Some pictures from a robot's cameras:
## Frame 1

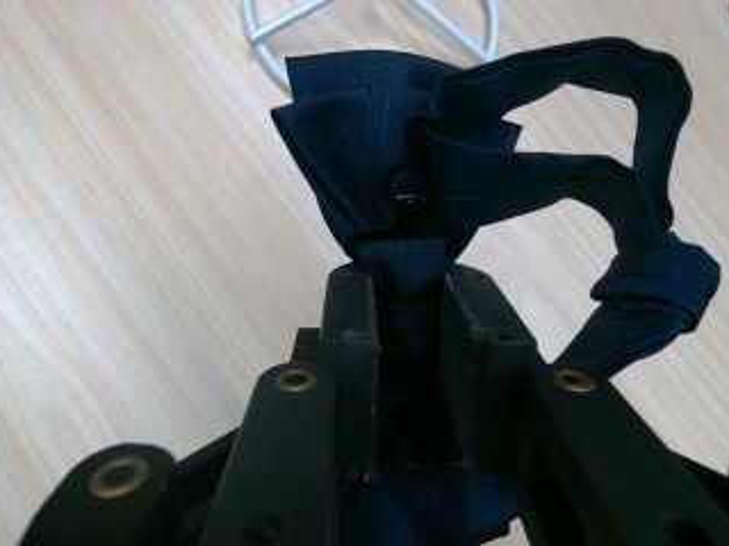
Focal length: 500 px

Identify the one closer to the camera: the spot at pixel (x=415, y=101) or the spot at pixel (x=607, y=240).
The spot at pixel (x=415, y=101) is closer.
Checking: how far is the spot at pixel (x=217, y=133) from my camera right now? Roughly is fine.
It's about 9 inches away.
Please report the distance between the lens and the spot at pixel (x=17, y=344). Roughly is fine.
Its depth is about 7 inches.
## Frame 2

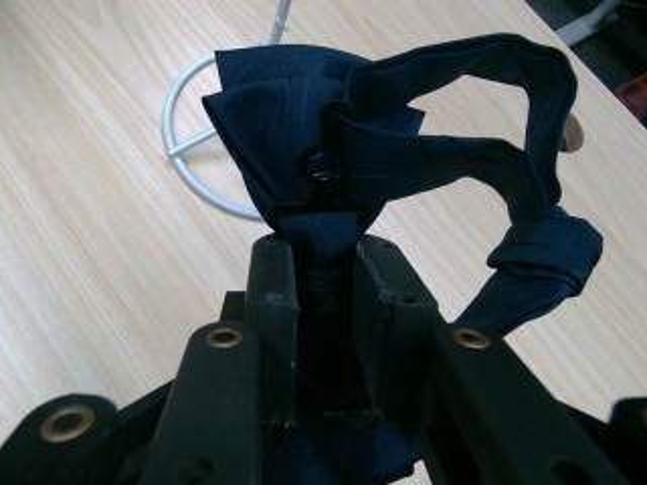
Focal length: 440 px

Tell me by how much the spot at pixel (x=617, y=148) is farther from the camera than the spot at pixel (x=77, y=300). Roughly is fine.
Roughly 7 inches farther from the camera.
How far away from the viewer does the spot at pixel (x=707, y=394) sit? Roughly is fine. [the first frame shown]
Roughly 10 inches.
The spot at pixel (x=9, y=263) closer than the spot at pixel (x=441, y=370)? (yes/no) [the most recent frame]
No
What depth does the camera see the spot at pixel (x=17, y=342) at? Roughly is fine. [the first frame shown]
Its depth is about 8 inches.
